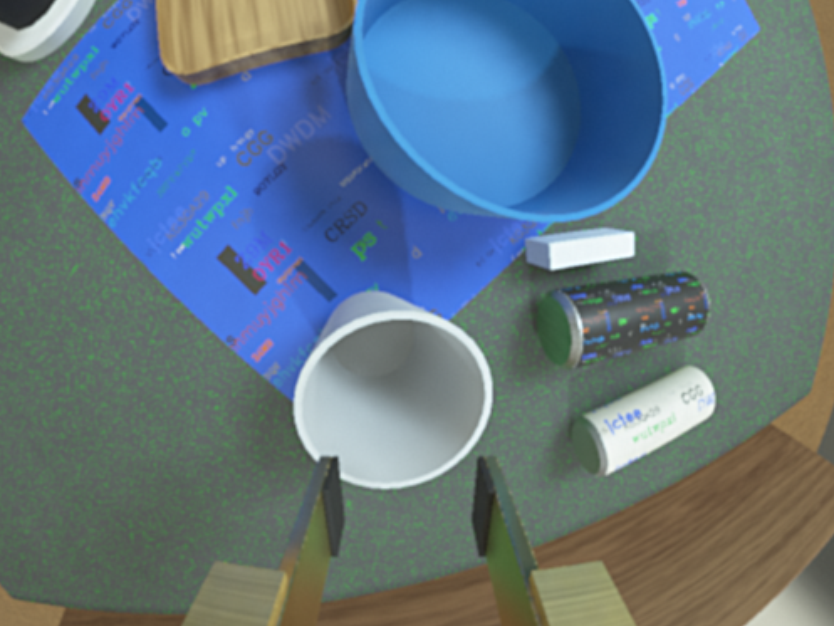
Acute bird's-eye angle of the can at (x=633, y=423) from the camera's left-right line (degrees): 14 degrees
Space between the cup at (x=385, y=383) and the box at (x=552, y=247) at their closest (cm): 7.9 centimetres
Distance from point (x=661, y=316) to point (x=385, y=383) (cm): 19.0 centimetres
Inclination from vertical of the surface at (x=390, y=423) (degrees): 8 degrees
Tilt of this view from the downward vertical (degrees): 20 degrees
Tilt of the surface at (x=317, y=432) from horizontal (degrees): 82 degrees
